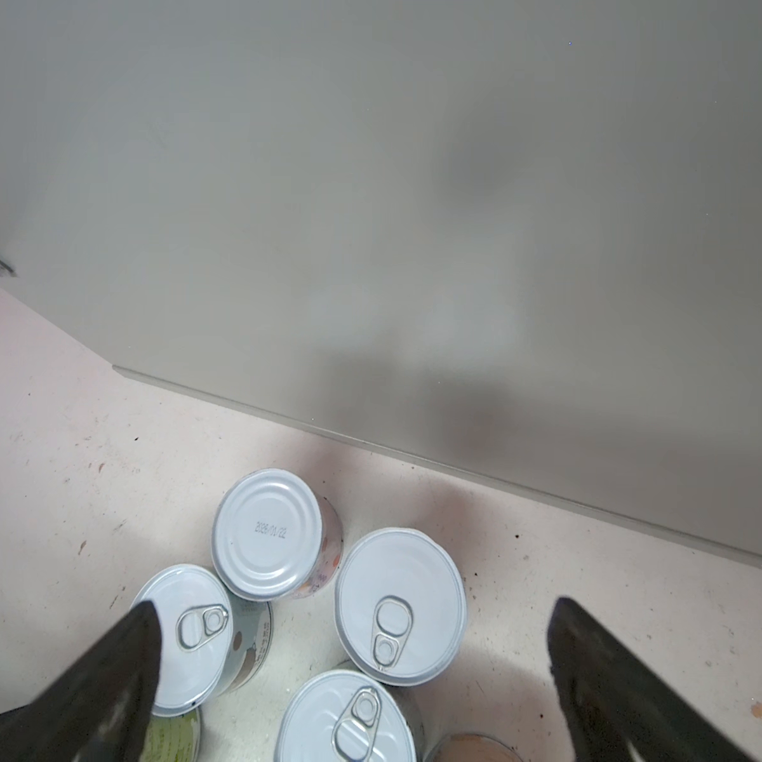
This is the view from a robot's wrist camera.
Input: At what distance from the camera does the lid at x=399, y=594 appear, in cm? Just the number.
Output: 24.2
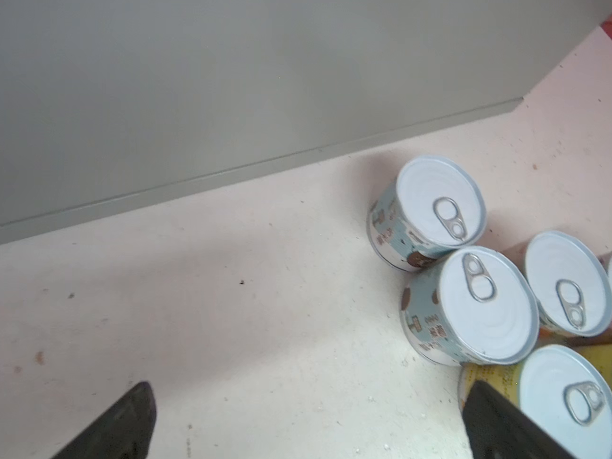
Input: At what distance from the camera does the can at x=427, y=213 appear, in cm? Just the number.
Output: 23.9
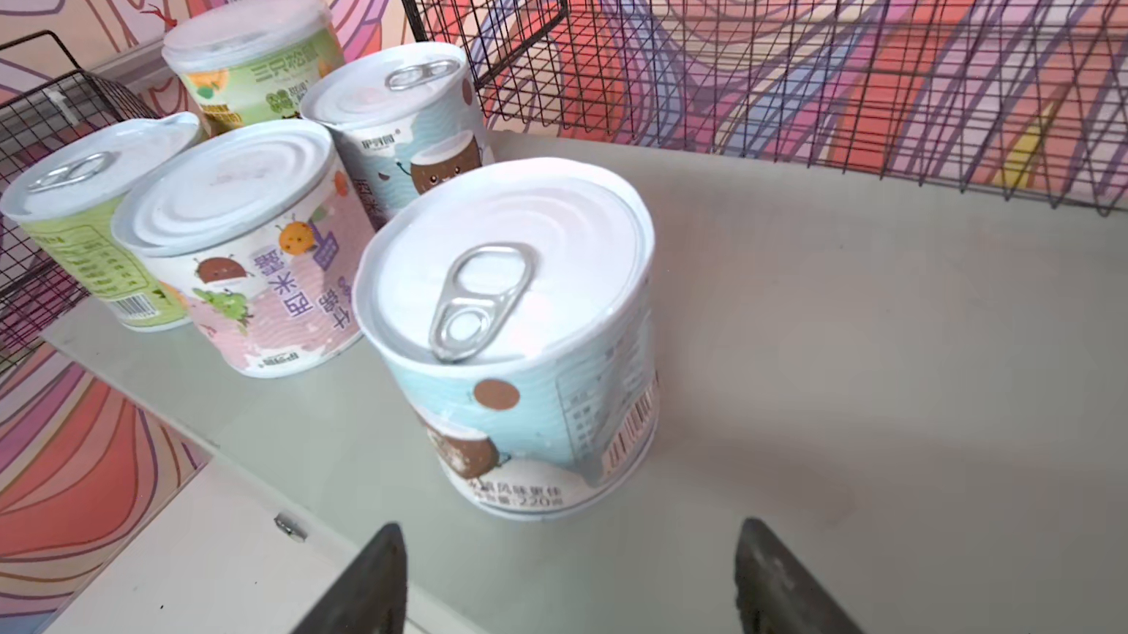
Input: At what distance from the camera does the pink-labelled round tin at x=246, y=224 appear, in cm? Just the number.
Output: 15.4
